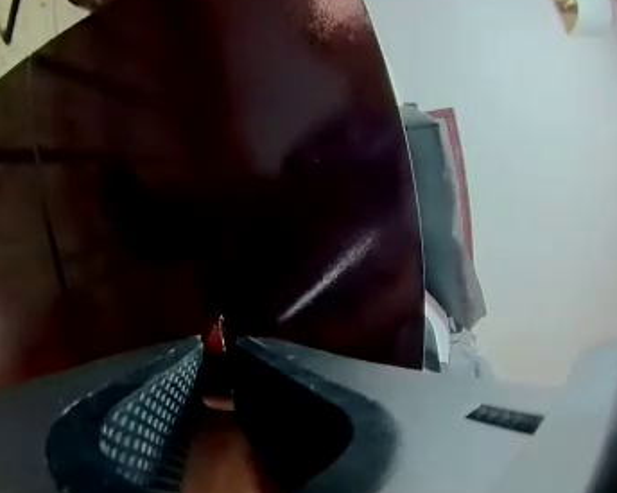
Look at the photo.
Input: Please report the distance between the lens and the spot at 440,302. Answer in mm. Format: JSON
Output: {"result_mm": 577}
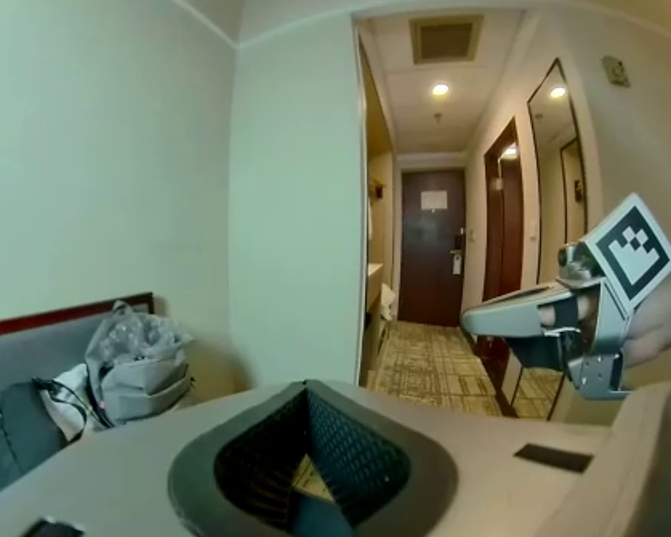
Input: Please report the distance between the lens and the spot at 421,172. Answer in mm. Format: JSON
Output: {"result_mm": 3004}
